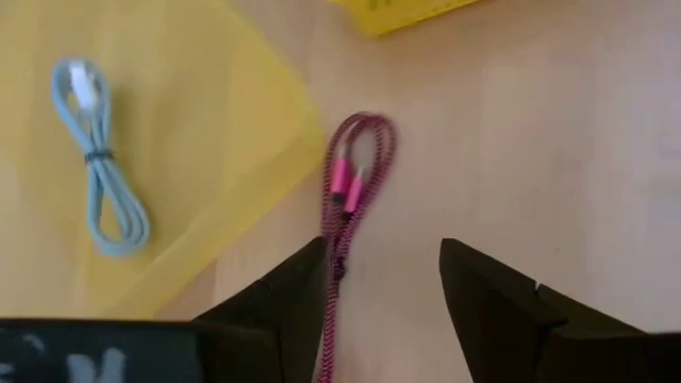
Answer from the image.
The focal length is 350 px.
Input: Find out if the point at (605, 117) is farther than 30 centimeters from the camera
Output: no
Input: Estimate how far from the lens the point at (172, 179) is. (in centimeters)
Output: I'd say 19.7 centimeters.
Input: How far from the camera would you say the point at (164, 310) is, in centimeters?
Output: The camera is 19.2 centimeters from the point at (164, 310).
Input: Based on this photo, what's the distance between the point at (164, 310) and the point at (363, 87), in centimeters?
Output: Approximately 16.5 centimeters.
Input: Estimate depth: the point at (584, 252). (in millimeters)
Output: Somewhere near 158 millimeters.
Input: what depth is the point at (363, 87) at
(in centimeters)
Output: Roughly 18.4 centimeters from the viewpoint.
